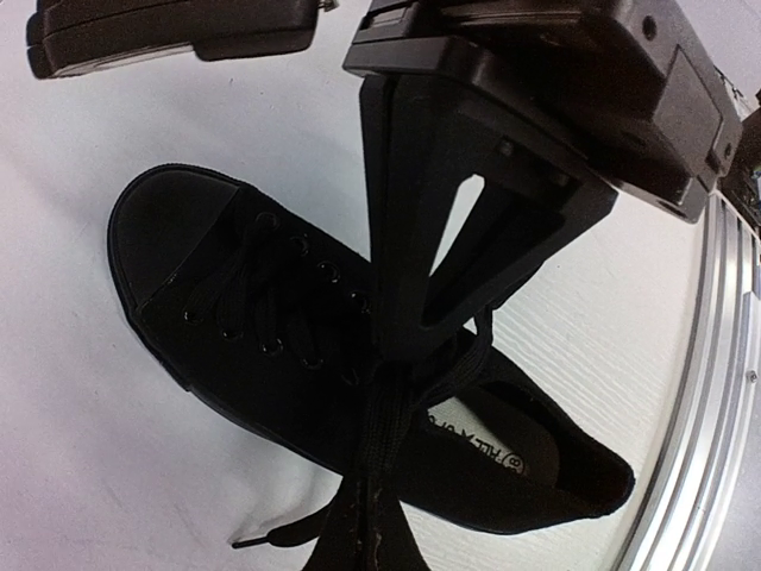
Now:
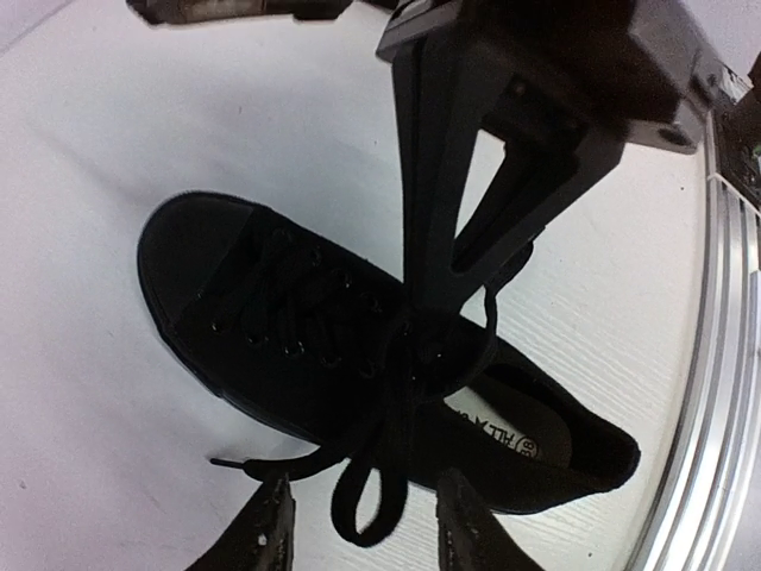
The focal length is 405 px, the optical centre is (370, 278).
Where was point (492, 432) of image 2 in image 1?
[479, 446]
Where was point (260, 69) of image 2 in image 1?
hidden
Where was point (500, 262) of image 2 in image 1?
moved
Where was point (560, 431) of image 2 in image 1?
[550, 448]
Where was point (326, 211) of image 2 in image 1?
[315, 195]
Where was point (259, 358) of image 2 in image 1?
[233, 354]
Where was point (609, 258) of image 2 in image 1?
[607, 268]
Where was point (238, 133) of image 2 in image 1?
[227, 105]
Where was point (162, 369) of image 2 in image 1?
[129, 356]
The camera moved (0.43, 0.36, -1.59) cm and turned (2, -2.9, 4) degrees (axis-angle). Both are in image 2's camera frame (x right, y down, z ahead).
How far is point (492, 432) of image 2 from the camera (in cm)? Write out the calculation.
Match in image 1: (479, 446)
Lens distortion: too large to triangulate
Depth by eye ≈ 17.9 cm
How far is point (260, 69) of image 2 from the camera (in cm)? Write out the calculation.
Match in image 1: hidden, so can't triangulate
Depth by eye ≈ 27.7 cm
